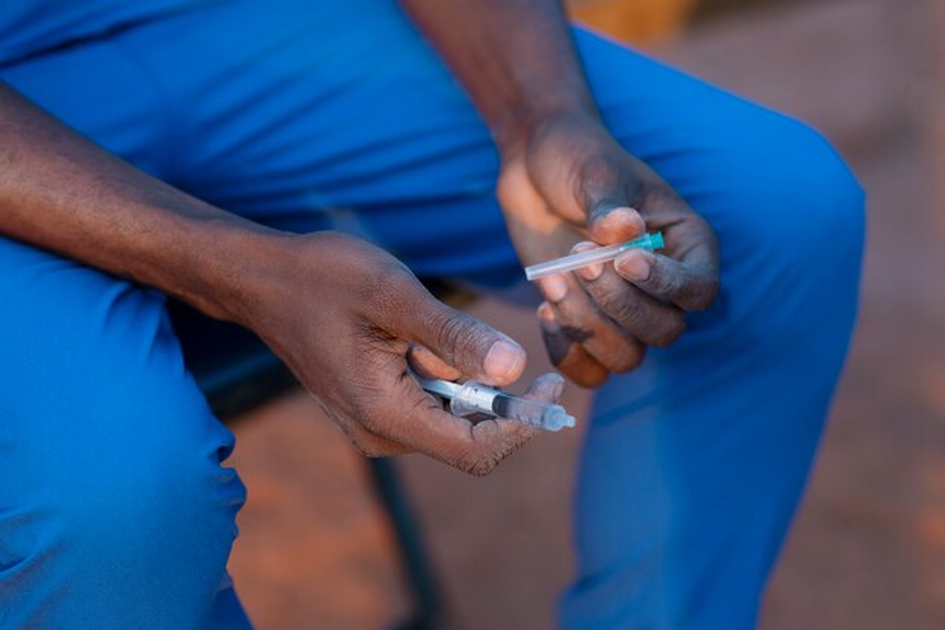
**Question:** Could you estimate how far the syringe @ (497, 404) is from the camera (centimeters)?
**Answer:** 92.7 centimeters

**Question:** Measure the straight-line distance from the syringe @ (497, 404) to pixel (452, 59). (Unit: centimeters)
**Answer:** 34.3 centimeters

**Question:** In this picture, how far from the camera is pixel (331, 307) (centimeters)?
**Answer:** 94.8 centimeters

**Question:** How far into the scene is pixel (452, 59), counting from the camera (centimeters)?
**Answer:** 119.5 centimeters

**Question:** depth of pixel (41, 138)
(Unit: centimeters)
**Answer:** 101.0 centimeters

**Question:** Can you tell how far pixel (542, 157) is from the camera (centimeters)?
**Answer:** 111.0 centimeters

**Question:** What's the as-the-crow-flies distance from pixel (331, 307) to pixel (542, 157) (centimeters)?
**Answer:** 22.0 centimeters

